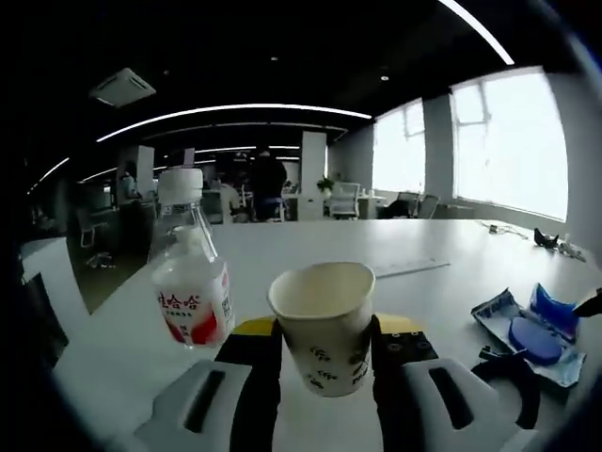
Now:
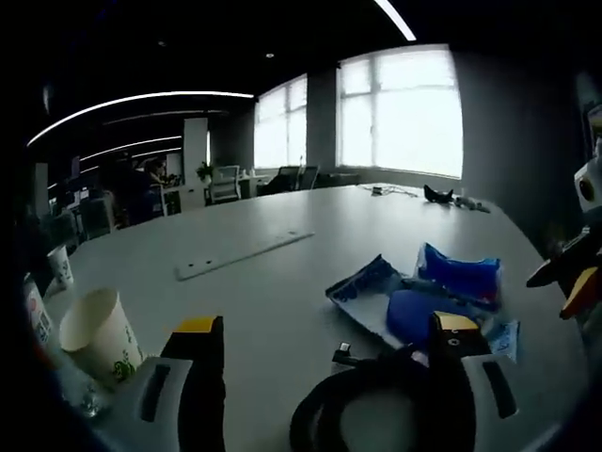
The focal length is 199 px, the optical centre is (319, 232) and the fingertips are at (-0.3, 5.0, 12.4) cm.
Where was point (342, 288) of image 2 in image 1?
[482, 309]
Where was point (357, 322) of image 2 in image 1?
[493, 334]
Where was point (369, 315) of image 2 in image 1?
[499, 331]
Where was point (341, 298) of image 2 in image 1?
[481, 316]
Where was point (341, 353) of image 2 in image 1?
[485, 350]
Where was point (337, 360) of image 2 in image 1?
[483, 354]
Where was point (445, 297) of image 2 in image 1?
[545, 328]
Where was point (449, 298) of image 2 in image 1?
[547, 330]
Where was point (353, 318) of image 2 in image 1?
[490, 331]
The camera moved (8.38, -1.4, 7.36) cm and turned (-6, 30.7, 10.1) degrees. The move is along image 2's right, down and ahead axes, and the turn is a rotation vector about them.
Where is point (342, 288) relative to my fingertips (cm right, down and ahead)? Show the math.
Same point in image 1: (482, 309)
Lens distortion: too large to triangulate
Depth by eye: about 21.9 cm
Right of the camera: about 2.6 cm
Down from the camera: about 6.4 cm
From the fingertips = (right, down, depth) - fingertips = (2.6, 6.4, 21.9) - (-0.3, 5.0, 12.4) = (2.9, 1.4, 9.5) cm
Between the fingers? no
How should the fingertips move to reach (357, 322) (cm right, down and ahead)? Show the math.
Same point in image 1: (493, 334)
Lens distortion: too large to triangulate
Depth by eye: about 17.3 cm
Right of the camera: about 3.6 cm
Down from the camera: about 8.5 cm
From the fingertips = (right, down, depth) - fingertips = (3.6, 8.5, 17.3) - (-0.3, 5.0, 12.4) = (3.9, 3.5, 4.9) cm
Between the fingers? no
